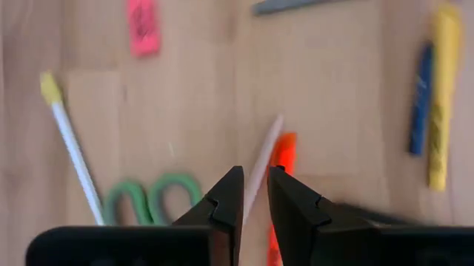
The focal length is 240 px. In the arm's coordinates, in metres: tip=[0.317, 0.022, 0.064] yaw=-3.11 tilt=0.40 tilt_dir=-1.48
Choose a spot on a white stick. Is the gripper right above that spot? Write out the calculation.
White stick: at (257, 174)
Spot straight below the gripper: (251, 163)
Offset right in the picture: about 0.005 m
Offset up in the picture: about -0.008 m
Picture right, in the arm's axes = (cos(yaw), sin(yaw)) = (cos(-3.11), sin(-3.11)) = (-1.000, -0.032)
Picture up, in the arm's axes = (-sin(yaw), cos(yaw)) = (0.032, -1.000)
Move = offset right * picture right + offset up * picture up = 0.005 * (-1.000, -0.032) + (-0.008) * (0.032, -1.000) = (-0.005, 0.008) m
Goal = tip + move = (0.317, 0.022) + (-0.005, 0.008) = (0.312, 0.030) m
Distance to move = sqrt((-0.005)^2 + 0.008^2) = 0.009 m
Lined up (within 0.02 m)? 0.009 < 0.02, so yes
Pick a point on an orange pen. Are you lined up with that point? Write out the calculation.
Orange pen: at (284, 155)
Spot straight below the gripper: (251, 163)
Offset right in the picture: about 0.024 m
Offset up in the picture: about 0.006 m
Picture right, in the arm's axes = (cos(yaw), sin(yaw)) = (cos(-3.11), sin(-3.11)) = (-1.000, -0.032)
Picture up, in the arm's axes = (-sin(yaw), cos(yaw)) = (0.032, -1.000)
Move = offset right * picture right + offset up * picture up = 0.024 * (-1.000, -0.032) + 0.006 * (0.032, -1.000) = (-0.024, -0.007) m
Goal = tip + move = (0.317, 0.022) + (-0.024, -0.007) = (0.293, 0.015) m
Distance to move = sqrt((-0.024)^2 + (-0.007)^2) = 0.025 m
Lined up (within 0.02 m)? 0.025 >= 0.02, so no
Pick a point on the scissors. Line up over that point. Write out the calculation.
Scissors: at (152, 214)
Spot straight below the gripper: (251, 163)
Offset right in the picture: about -0.074 m
Offset up in the picture: about -0.039 m
Picture right, in the arm's axes = (cos(yaw), sin(yaw)) = (cos(-3.11), sin(-3.11)) = (-1.000, -0.032)
Picture up, in the arm's axes = (-sin(yaw), cos(yaw)) = (0.032, -1.000)
Move = offset right * picture right + offset up * picture up = -0.074 * (-1.000, -0.032) + (-0.039) * (0.032, -1.000) = (0.073, 0.041) m
Goal = tip + move = (0.317, 0.022) + (0.073, 0.041) = (0.390, 0.063) m
Distance to move = sqrt(0.073^2 + 0.041^2) = 0.084 m
Lined up before the move (within 0.02 m)? 0.084 >= 0.02, so no
